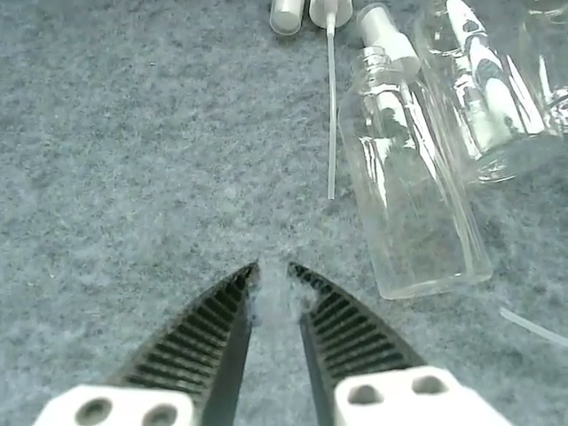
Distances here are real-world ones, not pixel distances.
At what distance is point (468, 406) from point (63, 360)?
0.156 metres

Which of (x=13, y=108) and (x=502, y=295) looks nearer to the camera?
(x=502, y=295)

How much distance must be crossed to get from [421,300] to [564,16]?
186 mm

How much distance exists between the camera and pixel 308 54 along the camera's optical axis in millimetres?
217

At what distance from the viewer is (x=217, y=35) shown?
22.3cm

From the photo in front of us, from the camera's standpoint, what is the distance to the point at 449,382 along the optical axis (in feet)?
0.255

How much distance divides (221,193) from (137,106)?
6.7 cm

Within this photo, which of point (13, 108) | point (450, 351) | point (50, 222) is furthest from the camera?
point (13, 108)

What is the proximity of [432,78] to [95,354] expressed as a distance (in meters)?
0.206

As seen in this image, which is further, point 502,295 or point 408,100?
point 408,100

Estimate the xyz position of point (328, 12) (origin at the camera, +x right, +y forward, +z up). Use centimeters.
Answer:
(2.4, 21.3, 10.6)

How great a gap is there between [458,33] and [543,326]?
0.155m

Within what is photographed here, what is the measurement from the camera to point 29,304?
0.173 m

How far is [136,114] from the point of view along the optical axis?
206 mm

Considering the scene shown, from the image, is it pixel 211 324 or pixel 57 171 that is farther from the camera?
pixel 57 171

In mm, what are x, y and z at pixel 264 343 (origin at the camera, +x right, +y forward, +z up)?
(-8, 165, -54)

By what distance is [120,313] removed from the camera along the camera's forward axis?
171mm

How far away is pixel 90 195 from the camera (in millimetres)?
190

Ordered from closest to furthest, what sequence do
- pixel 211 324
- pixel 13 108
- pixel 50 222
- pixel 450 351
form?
pixel 211 324 < pixel 450 351 < pixel 50 222 < pixel 13 108

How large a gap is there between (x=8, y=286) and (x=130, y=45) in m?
0.137

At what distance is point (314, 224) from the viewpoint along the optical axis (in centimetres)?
18.3

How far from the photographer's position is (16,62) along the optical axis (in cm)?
21.9

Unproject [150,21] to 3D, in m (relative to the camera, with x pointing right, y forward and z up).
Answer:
(-0.076, 0.228, 0.108)
